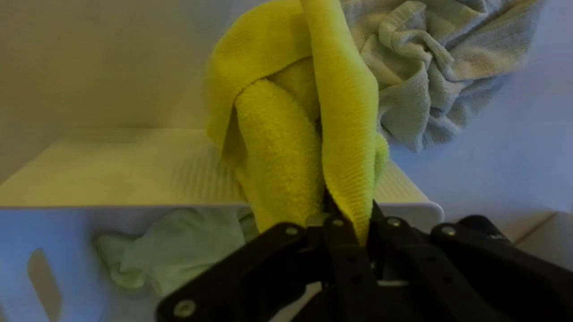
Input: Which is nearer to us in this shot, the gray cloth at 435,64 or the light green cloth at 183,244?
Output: the gray cloth
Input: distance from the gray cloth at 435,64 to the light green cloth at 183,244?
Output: 35.6 centimetres
